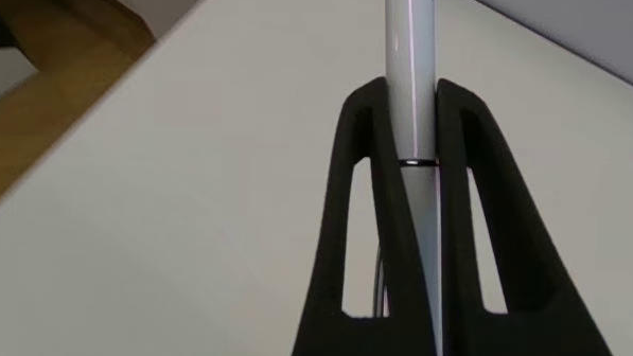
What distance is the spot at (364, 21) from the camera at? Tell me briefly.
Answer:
18.2 in.
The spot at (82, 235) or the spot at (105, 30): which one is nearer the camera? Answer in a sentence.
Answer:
That would be the spot at (82, 235).
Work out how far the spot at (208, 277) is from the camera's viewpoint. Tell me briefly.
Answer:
Around 15.9 in.
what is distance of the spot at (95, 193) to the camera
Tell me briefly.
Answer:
Depth: 17.1 in.
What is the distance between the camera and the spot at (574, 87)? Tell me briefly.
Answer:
16.6 in.
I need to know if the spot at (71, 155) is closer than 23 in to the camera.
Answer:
yes
